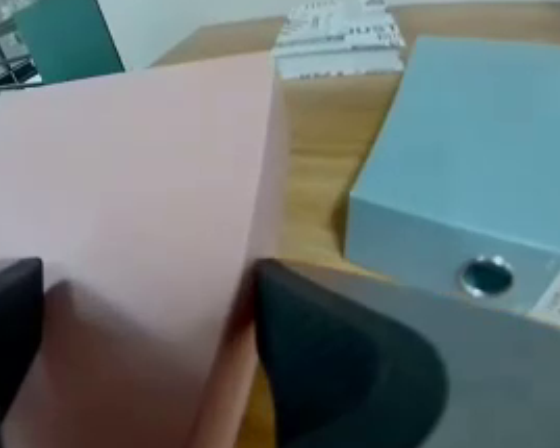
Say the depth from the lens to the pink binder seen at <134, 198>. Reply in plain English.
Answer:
Relative to the camera, the pink binder seen at <134, 198> sits at a depth of 100 mm.
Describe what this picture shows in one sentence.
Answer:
Dark gripper fingers are around a pink binder-like object, with a blue-grey binder with a metal-rimmed hole and a white item with dark printed text on a wooden surface beyond.
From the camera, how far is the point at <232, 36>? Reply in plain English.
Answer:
From where the picture was taken, the point at <232, 36> is about 565 mm away.
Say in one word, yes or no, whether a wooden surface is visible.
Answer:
Yes
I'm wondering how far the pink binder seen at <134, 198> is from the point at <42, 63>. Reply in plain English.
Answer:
The point at <42, 63> and the pink binder seen at <134, 198> sit about 1405 mm from each other.
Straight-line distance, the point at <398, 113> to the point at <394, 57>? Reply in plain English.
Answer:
From the point at <398, 113> to the point at <394, 57> it is 198 mm.
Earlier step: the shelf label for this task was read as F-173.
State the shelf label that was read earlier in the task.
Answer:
The shelf label read earlier was F-173.
